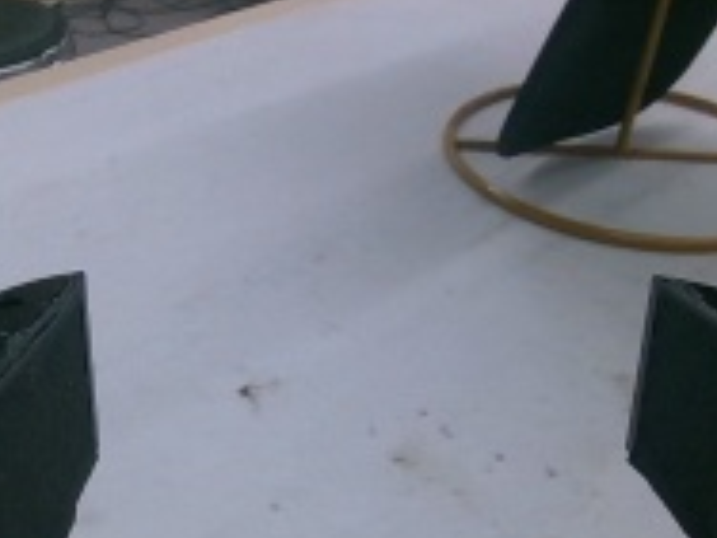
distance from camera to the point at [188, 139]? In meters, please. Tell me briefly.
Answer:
The distance between the lens and the point at [188, 139] is 0.383 meters.
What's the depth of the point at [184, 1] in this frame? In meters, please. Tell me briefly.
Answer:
The estimated depth of the point at [184, 1] from the camera is 2.594 meters.
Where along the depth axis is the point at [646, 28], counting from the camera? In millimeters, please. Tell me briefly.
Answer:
The distance from the camera to the point at [646, 28] is 350 millimeters.
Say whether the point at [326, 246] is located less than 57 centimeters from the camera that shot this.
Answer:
Yep
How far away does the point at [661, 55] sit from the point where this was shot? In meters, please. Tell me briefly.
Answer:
The point at [661, 55] lies at roughly 0.372 meters from the camera.
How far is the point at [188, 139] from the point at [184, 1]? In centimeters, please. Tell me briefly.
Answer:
Going straight from the point at [188, 139] to the point at [184, 1] covers 238.7 centimeters.
